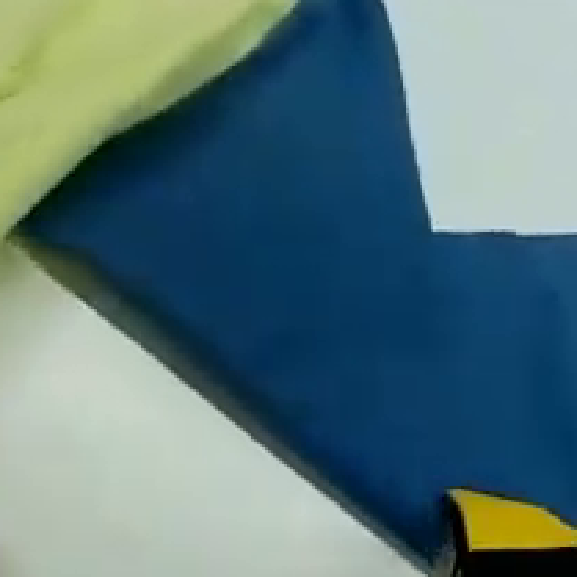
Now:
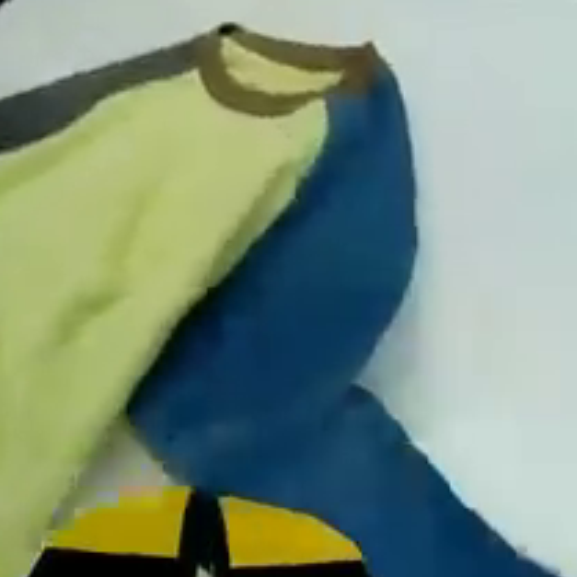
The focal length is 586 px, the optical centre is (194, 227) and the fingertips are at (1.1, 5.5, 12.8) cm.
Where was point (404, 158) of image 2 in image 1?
[385, 46]
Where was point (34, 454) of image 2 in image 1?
out of view
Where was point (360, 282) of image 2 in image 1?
[324, 142]
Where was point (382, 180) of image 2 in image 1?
[354, 56]
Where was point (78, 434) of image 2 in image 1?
out of view
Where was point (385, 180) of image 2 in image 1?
[358, 57]
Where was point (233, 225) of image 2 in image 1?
[176, 61]
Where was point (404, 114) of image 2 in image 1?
[382, 7]
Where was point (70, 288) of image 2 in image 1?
out of view
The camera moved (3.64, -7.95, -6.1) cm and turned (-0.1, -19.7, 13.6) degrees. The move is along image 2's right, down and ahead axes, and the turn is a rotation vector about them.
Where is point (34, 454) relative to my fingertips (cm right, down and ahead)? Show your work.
Same point in image 1: out of view, so can't triangulate
Depth ≈ 24.5 cm
Right of the camera ≈ -7.3 cm
Down from the camera ≈ 10.3 cm
Offset = (right, down, depth) − fingertips = (-7.3, 10.3, 24.5) − (1.1, 5.5, 12.8) = (-8.4, 4.8, 11.7) cm
Would the fingertips close on that exact spot? no
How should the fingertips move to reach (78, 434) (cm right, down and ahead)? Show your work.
Same point in image 1: out of view, so can't triangulate
Depth ≈ 23.7 cm
Right of the camera ≈ -5.0 cm
Down from the camera ≈ 8.9 cm
Offset = (right, down, depth) − fingertips = (-5.0, 8.9, 23.7) − (1.1, 5.5, 12.8) = (-6.1, 3.4, 10.9) cm
Would the fingertips close on that exact spot? no
